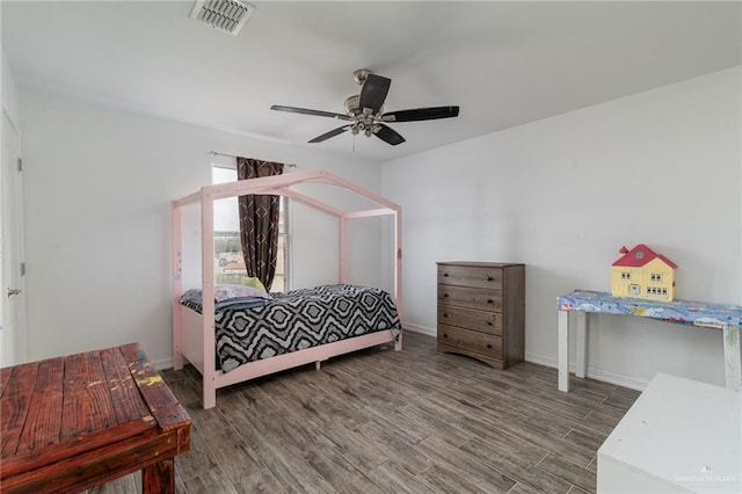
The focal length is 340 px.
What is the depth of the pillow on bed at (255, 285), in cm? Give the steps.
Opposite edges: (241, 281), (267, 290)
Real size ≈ 29.9 cm
Size in the image = √((267 − 241)² + (290 − 281)²) = 28 px
Distance = focal length × real size ÷ size in the image = 340 × 29.9 ÷ 28 = 363.1 cm
